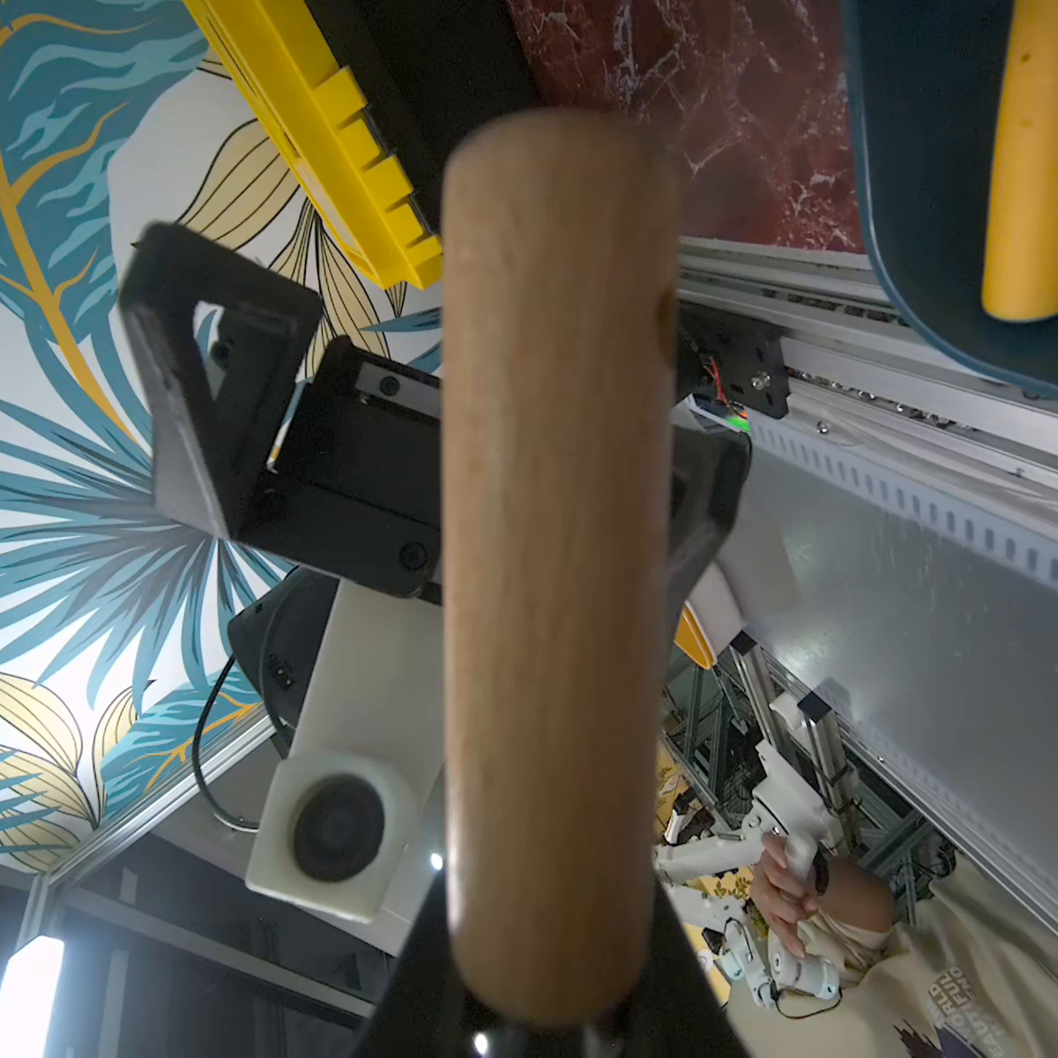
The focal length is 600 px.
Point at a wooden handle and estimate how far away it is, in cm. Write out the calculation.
Position in the image: (553, 547)
Edge pixels: (444, 569), (668, 571)
Size in the image = √((668 - 444)² + (571 - 569)²) = 224 px
Real size ≈ 2.2 cm
Depth = focal length · real size / size in the image = 600 · 2.2 / 224 = 5.9 cm
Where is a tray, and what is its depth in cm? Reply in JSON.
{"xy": [991, 368], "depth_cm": 19.7}
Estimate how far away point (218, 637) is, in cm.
74.6
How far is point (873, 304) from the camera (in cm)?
33.1
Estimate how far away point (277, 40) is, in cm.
36.9
